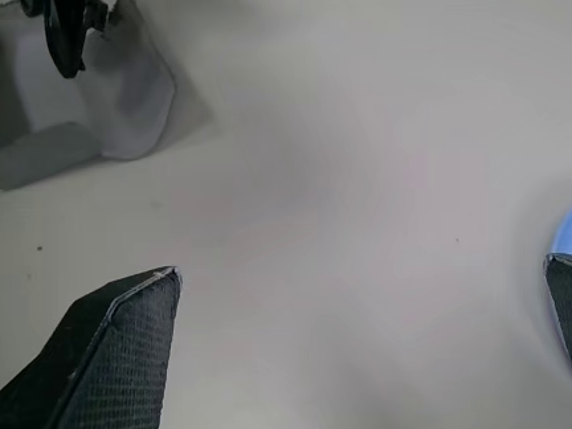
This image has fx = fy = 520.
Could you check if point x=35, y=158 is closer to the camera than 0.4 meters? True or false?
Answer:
True.
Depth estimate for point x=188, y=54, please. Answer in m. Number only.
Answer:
0.412
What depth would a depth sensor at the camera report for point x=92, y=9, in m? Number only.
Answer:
0.349
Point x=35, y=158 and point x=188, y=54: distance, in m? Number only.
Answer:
0.158
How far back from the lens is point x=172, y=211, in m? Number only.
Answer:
0.301
